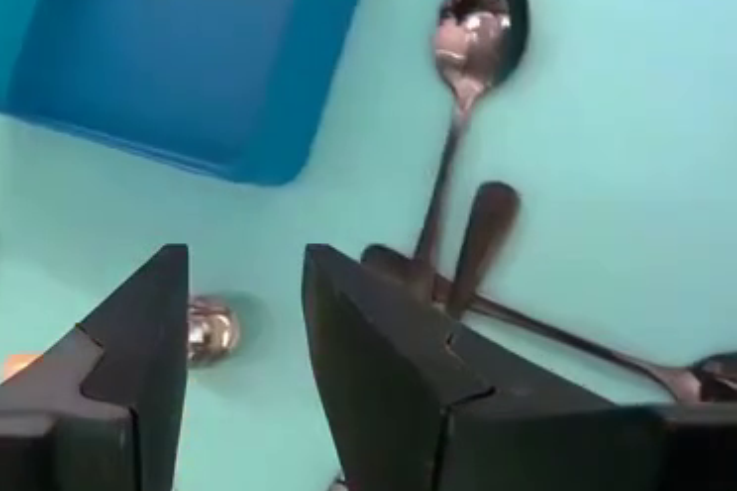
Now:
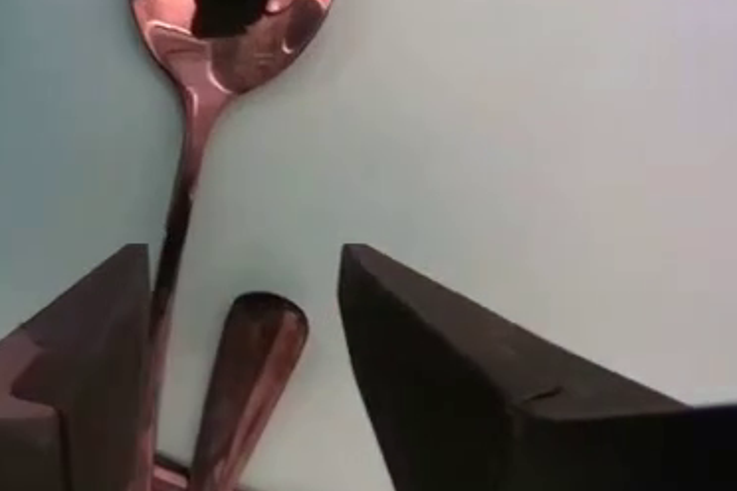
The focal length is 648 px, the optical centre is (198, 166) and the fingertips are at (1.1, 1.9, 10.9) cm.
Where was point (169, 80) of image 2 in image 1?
[445, 78]
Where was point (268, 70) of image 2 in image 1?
[497, 76]
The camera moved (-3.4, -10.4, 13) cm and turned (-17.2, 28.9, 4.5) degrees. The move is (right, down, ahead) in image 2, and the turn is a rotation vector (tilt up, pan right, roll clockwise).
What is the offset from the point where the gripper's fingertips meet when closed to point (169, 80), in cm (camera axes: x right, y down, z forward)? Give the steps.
Match in image 1: (445, 78)
Lens distortion: small
Corrected for the turn = (445, 78) rotated by (17.2, -28.9, -4.5) degrees = (95, -135)
Disparity in y = -135 - 80 = -215 px
Pixels from centre = -135 - 166 = -301 px
Depth = (focal length × move down - pixels from centre × move ahead) / disparity = (648 × (-10.4) - (-301) × 13) / (-215) = (-6739.2 - (-3913)) / (-215) = -2826.2 / (-215) = 13.1 cm
Right of the camera = (x - centre x) × depth / focal length = (169 - 198) × 13.1 / 648 = -0.6 cm
Down from the camera = (y - centre y) × depth / focal length = (80 - 166) × 13.1 / 648 = -1.7 cm
Offset = (right, down, depth) - fingertips = (-0.6, -1.7, 13.1) - (1.1, 1.9, 10.9) = (-1.7, -3.6, 2.2) cm
Would the fingertips close on that exact spot? no
